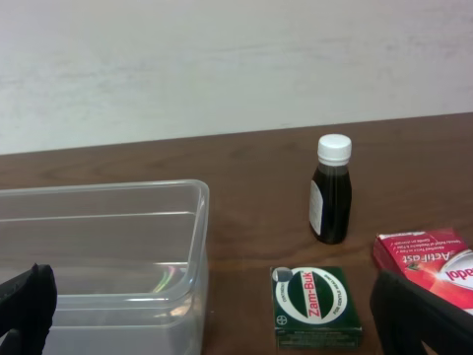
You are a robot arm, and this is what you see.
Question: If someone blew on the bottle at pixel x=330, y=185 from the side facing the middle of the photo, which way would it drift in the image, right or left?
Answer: right

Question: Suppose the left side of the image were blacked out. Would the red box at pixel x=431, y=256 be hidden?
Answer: no

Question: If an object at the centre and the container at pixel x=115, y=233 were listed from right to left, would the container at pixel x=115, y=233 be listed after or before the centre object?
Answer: after

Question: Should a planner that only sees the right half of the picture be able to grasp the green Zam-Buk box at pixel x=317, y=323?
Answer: yes

